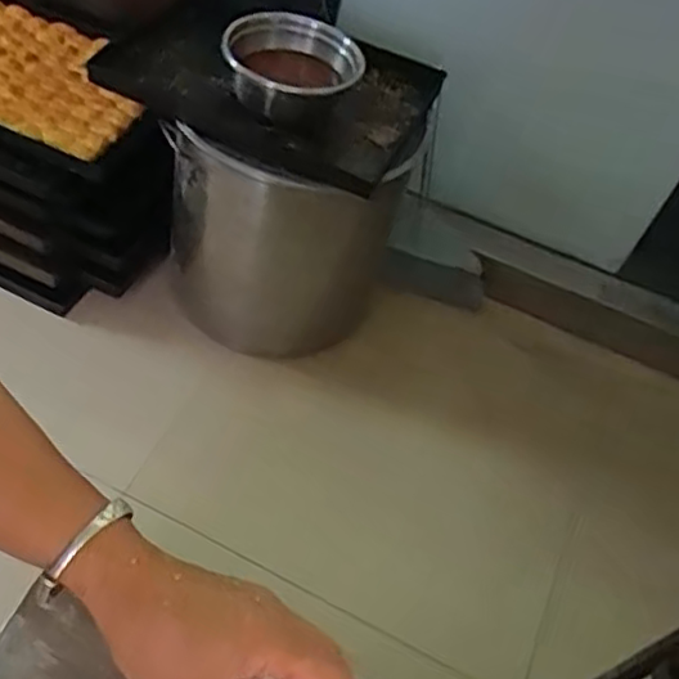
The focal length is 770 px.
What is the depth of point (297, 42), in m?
1.34
